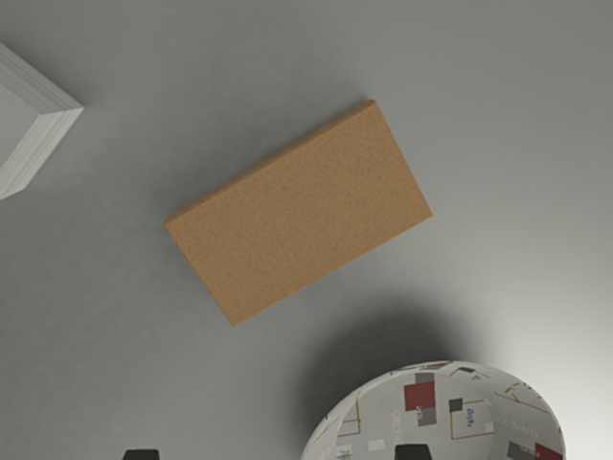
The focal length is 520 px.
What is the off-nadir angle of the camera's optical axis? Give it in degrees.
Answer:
17
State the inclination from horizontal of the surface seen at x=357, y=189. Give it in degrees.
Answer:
0
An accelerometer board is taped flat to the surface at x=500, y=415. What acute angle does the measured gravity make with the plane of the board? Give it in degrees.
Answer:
40
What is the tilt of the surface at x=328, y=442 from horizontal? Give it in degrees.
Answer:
51
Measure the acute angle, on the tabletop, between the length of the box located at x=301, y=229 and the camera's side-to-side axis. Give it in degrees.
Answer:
29
